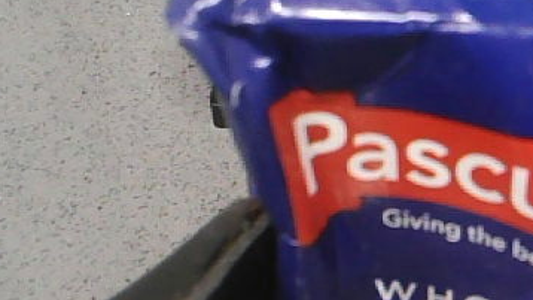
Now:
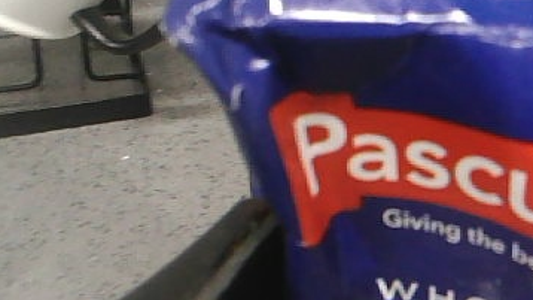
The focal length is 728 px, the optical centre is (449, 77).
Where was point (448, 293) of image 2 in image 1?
moved
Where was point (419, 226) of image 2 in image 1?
moved
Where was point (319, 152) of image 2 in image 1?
moved
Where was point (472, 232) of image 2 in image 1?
moved
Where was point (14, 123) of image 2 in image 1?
hidden
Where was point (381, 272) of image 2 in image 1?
moved
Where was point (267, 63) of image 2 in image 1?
moved
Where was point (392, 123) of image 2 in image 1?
moved
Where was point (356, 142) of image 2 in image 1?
moved
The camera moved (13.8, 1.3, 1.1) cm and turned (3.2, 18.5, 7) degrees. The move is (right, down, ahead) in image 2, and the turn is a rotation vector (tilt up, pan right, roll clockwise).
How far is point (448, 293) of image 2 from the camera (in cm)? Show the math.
In image 1: it moved, so can't triangulate
Depth: about 9.5 cm
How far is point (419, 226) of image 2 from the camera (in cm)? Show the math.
In image 1: it moved, so can't triangulate
Depth: about 8.9 cm
